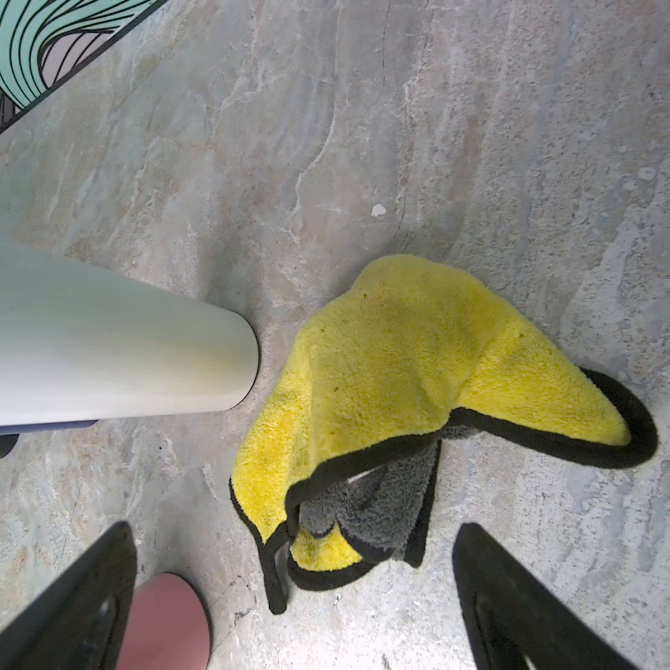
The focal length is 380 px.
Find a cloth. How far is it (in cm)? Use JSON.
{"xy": [415, 357], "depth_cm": 15.1}
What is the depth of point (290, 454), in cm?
18.9
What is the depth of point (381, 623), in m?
0.20
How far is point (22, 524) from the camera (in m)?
0.34
